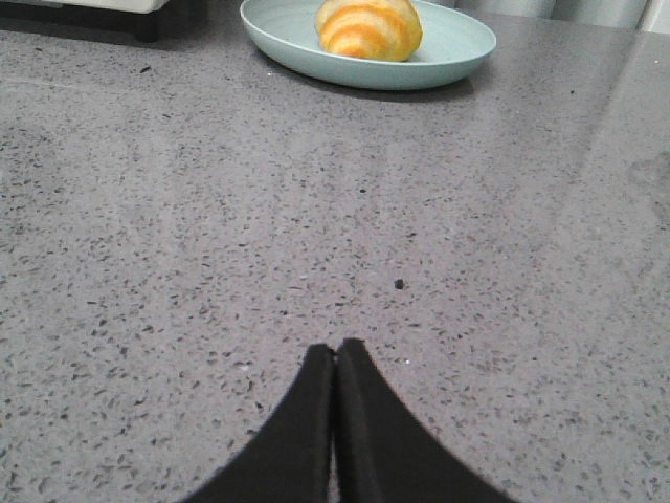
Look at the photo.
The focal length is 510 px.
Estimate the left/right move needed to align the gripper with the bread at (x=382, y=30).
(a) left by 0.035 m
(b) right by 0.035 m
(b)

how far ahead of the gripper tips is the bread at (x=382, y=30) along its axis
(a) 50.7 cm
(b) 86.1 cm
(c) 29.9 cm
(c)

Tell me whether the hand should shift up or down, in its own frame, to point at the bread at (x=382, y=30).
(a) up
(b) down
(a)

